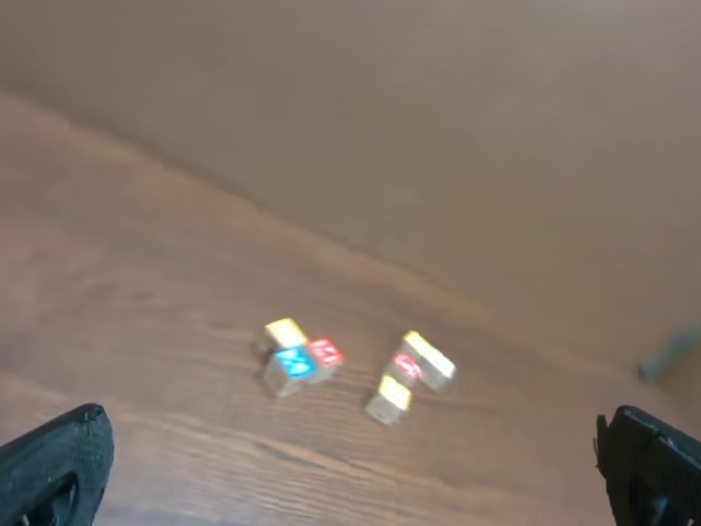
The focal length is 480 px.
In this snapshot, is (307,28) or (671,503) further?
(307,28)

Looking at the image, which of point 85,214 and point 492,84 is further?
point 492,84

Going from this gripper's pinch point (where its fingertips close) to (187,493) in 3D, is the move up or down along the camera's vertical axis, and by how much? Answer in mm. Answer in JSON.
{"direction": "down", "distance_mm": 120}

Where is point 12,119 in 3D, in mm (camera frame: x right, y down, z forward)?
(-369, -157, 514)

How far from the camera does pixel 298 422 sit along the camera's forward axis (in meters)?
0.413

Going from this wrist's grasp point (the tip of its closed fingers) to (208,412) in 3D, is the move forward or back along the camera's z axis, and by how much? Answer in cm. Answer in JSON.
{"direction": "forward", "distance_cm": 27.7}

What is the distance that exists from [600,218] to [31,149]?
31.18 inches

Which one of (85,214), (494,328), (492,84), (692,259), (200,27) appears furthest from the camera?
(692,259)

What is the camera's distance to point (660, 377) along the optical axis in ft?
3.332

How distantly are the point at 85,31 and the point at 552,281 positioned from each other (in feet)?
2.565

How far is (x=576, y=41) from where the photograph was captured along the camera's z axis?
1.965 ft

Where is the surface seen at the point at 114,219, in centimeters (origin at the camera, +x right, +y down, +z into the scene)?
(-24.0, -4.4, 48.2)

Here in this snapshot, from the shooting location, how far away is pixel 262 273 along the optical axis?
21.69 inches

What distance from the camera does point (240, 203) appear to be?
0.643 m

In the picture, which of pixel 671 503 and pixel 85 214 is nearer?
pixel 671 503

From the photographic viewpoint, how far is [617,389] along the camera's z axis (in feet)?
2.902

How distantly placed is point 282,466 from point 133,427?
116 millimetres

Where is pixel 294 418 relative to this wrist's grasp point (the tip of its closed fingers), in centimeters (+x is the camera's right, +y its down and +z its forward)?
(-4.8, 10.2, 31.9)

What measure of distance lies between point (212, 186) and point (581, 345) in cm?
76.6

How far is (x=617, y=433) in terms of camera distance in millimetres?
89

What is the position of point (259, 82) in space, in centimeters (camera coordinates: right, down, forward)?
(-11.3, -22.3, 58.6)

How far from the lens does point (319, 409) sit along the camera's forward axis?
0.439m

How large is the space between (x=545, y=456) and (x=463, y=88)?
0.477 meters

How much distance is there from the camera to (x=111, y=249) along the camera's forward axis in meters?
0.447

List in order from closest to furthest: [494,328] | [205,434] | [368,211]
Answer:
[205,434] → [368,211] → [494,328]

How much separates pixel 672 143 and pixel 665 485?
2.591ft

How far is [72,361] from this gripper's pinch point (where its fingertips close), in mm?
321
